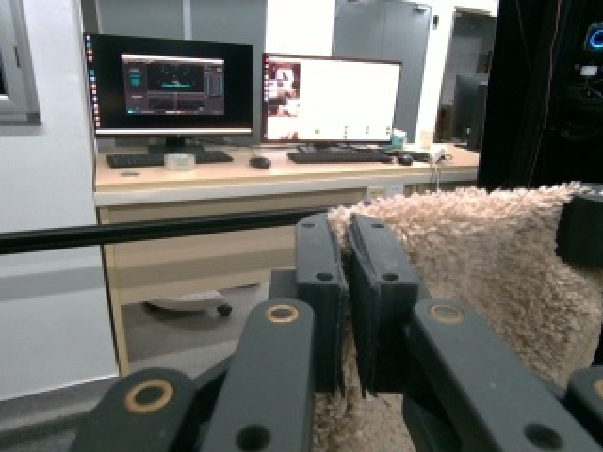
Give the depth of point (219, 31) relative to the camera. -> 1.74 metres
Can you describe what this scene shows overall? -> A dark robotic gripper is in the foreground, closed next to a fluffy beige cloth. Behind it is a light wooden desk with two lit monitors, keyboards and mice. The setting looks like an office or lab.
Point (492, 145) is how far from the camera? -> 1.40 metres
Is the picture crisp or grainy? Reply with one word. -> Grainy
Depth estimate for point (436, 61), please. -> 4.16 metres
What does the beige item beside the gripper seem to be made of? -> It seems to be made of soft, fluffy fabric.
If you measured from the camera, how much farther would the wooden desk seen at (276, 179) be than point (432, 215)? -> 1.26 metres
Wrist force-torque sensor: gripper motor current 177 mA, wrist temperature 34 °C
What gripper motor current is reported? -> 177 mA
